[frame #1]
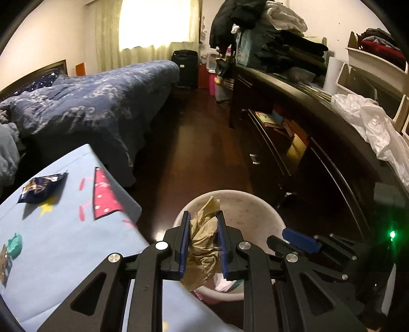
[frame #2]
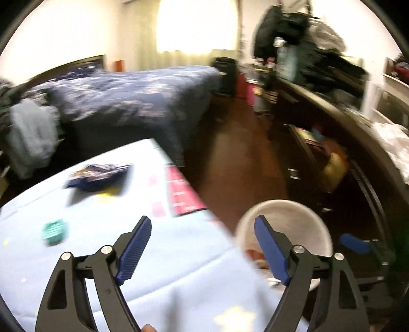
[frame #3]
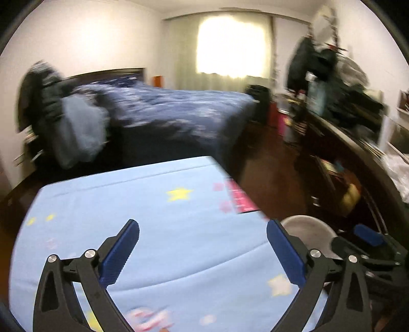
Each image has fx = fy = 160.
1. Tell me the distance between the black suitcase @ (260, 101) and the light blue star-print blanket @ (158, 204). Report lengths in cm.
approximately 278.9 centimeters
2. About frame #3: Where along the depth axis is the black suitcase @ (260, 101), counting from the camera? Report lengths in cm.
approximately 244.6 centimeters
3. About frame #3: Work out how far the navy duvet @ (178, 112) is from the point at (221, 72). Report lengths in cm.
approximately 268.6 centimeters
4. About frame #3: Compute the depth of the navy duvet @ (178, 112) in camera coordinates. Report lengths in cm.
approximately 72.3 centimeters
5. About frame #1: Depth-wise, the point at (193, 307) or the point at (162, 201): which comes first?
the point at (193, 307)
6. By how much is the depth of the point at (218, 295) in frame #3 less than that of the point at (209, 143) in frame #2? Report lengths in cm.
115.9 centimeters
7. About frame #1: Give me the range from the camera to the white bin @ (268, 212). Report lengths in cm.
approximately 30.1 centimeters
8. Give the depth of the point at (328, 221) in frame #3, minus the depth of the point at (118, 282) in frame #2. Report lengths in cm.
49.5 centimeters
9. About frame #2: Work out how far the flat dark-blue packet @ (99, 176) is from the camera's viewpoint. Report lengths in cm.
approximately 23.7 centimeters
